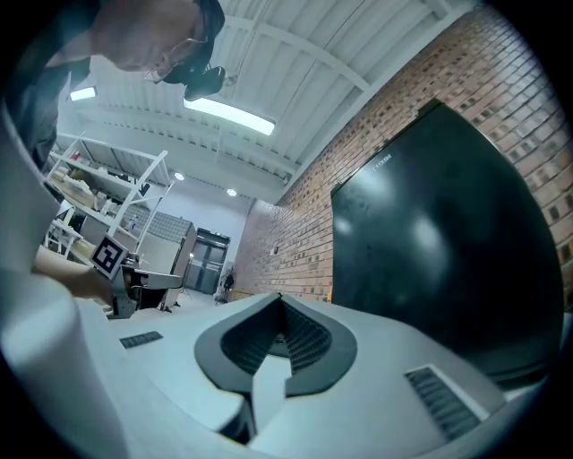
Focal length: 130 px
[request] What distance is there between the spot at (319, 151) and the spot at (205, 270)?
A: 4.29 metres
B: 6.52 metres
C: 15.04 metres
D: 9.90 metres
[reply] B
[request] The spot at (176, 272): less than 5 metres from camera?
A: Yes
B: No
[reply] A
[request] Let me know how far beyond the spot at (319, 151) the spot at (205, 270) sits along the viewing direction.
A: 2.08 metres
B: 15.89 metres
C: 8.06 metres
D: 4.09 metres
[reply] D
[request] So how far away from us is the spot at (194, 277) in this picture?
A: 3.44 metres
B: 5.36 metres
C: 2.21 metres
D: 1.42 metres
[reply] B
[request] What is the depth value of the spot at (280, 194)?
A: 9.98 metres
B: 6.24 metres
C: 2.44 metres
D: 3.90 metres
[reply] C
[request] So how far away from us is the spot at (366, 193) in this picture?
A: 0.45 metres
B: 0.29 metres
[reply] B
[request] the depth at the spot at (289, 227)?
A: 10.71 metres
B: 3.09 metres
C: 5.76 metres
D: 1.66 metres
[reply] D
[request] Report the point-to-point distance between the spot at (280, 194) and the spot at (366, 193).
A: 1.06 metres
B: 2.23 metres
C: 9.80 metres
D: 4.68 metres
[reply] B
